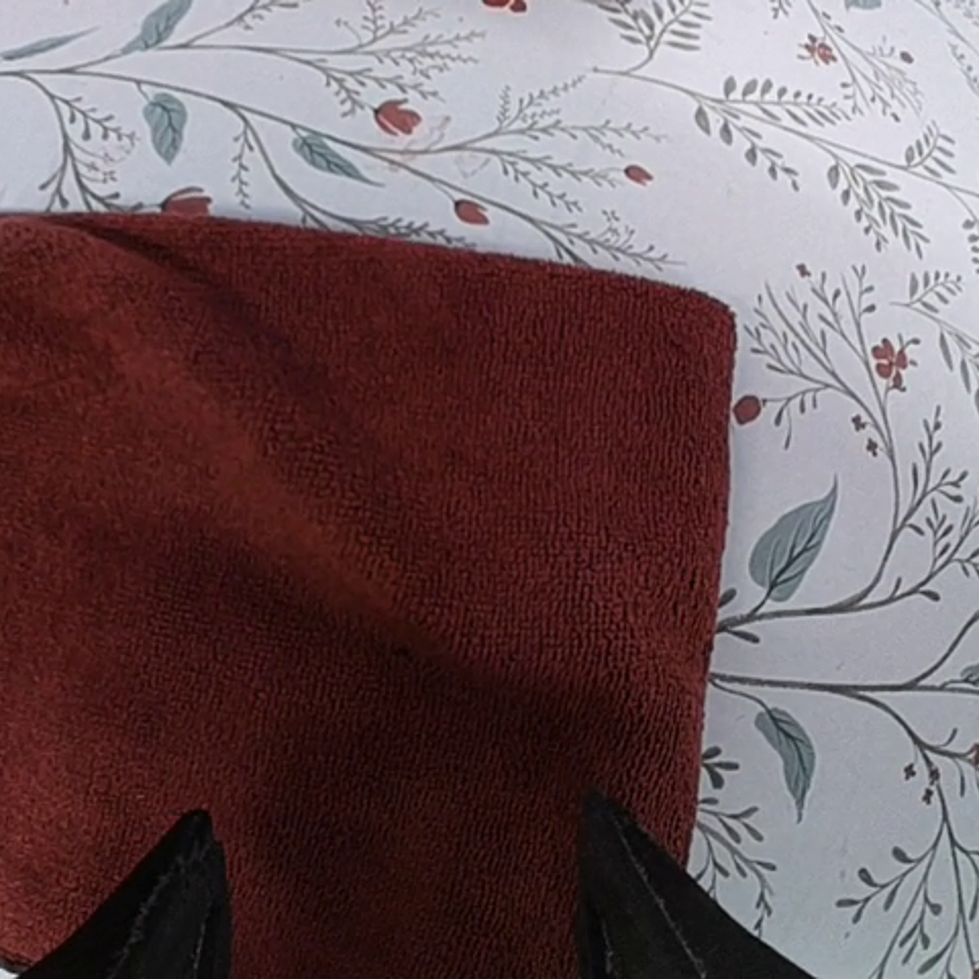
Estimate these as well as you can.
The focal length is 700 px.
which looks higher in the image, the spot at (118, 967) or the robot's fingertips The robot's fingertips
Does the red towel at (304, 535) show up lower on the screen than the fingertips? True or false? False
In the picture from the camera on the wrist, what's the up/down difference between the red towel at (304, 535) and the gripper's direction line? 0.033 m up
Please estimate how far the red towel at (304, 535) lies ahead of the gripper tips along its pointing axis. 0.035 m
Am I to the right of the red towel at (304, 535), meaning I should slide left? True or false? True
